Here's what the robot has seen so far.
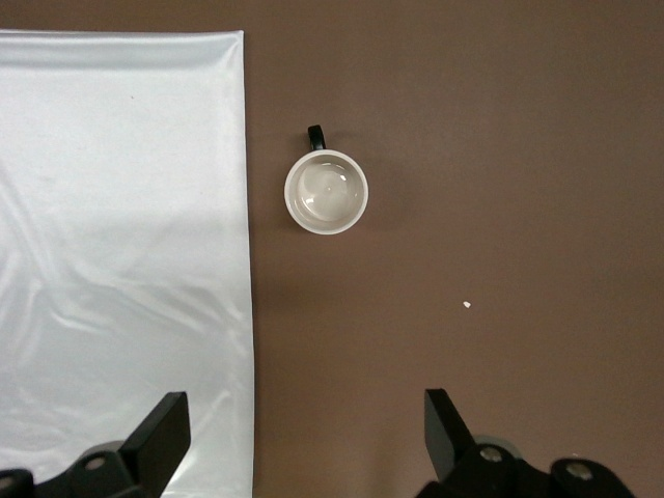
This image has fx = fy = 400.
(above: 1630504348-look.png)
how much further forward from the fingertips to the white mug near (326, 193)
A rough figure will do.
The white mug near (326, 193): 394 millimetres.

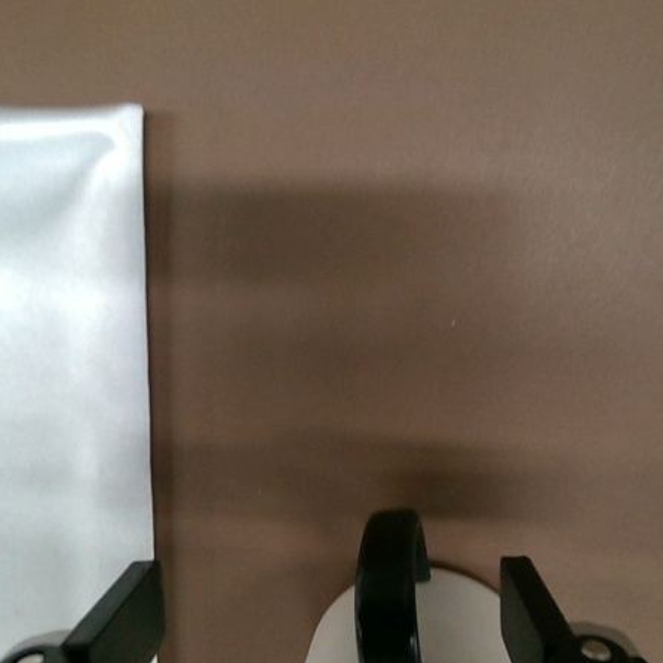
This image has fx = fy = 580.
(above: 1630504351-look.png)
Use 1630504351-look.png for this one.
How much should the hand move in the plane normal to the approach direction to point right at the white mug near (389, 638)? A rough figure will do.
Roughly 15 millimetres to the right and 11 millimetres down.

